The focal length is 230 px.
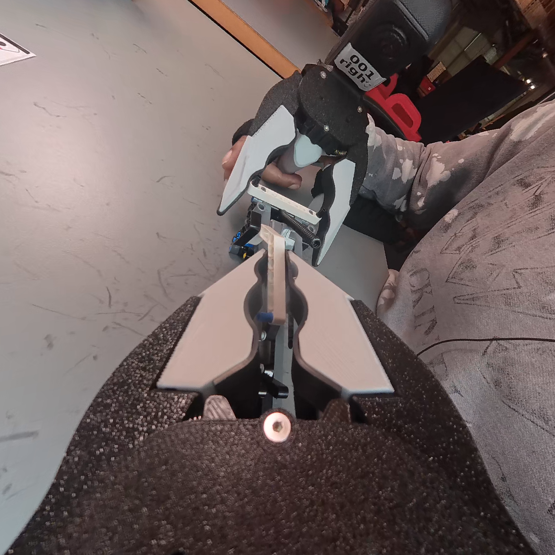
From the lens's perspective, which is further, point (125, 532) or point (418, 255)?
point (418, 255)

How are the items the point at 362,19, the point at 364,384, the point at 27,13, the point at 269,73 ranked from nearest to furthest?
the point at 364,384 < the point at 362,19 < the point at 27,13 < the point at 269,73

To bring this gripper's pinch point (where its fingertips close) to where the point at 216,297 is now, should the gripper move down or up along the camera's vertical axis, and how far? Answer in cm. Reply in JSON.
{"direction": "down", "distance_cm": 2.3}

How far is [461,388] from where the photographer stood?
0.678ft

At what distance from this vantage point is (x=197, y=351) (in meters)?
0.073

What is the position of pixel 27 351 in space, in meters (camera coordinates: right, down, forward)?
(-0.129, 0.038, 0.119)

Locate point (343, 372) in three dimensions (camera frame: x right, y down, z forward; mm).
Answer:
(19, 28, 68)

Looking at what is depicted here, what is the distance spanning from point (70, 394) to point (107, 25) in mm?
415

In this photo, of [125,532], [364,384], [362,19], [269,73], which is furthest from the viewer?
[269,73]

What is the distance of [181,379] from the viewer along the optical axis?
0.215 ft

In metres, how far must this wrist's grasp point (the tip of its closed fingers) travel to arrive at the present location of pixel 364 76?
0.171

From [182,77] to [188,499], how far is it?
1.422 feet

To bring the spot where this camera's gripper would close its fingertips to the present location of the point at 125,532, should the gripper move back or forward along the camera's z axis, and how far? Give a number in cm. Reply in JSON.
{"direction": "back", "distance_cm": 11.4}

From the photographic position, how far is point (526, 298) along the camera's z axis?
187mm

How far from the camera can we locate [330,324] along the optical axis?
8.4 cm

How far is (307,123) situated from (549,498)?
318 millimetres

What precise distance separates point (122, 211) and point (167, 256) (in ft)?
0.161

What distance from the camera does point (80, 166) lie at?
18.1cm

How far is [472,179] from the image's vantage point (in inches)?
12.34

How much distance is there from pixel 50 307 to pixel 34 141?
0.134 m

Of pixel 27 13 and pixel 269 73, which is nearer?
pixel 27 13

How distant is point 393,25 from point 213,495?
0.230 m

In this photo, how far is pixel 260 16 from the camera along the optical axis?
0.553 metres

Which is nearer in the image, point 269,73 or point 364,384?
point 364,384

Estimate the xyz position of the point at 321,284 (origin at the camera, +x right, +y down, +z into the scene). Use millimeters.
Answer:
(20, 3, 104)

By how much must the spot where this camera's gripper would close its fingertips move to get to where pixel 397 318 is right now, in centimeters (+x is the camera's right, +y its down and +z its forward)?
(14.0, 6.3, 12.0)

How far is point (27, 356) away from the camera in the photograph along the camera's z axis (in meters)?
0.119
